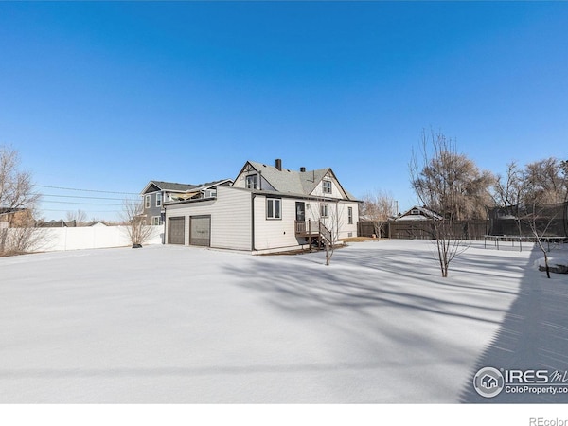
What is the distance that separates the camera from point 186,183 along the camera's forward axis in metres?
32.3

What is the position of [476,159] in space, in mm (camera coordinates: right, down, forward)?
(23203, -6441, 29718)

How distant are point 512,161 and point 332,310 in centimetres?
3421

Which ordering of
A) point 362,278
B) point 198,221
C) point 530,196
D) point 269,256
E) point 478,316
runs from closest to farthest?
point 478,316 < point 362,278 < point 269,256 < point 198,221 < point 530,196

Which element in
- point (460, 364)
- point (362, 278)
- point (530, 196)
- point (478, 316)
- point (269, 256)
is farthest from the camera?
point (530, 196)

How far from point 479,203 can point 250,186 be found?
26697 mm

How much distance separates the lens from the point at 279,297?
5294 mm

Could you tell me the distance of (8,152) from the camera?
55.6ft

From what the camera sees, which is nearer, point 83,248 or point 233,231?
point 233,231

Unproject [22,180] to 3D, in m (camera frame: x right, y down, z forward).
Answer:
(-18.16, -2.27, 17.49)

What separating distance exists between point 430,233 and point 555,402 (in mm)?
23032

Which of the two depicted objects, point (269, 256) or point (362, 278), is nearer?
point (362, 278)

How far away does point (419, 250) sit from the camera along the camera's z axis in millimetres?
14176

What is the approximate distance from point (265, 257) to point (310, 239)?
16.9 feet

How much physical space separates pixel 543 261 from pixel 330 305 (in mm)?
8709

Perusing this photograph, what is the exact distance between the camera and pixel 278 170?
21.9 meters

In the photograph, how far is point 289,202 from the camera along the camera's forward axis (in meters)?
16.3

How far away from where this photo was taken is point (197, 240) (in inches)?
692

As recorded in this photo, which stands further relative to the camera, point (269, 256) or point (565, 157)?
point (565, 157)

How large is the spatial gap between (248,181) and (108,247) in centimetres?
1238

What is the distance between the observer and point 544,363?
2.56 metres

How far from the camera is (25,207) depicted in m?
17.5

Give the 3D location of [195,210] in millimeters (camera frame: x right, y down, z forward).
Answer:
(-6245, -167, 17652)
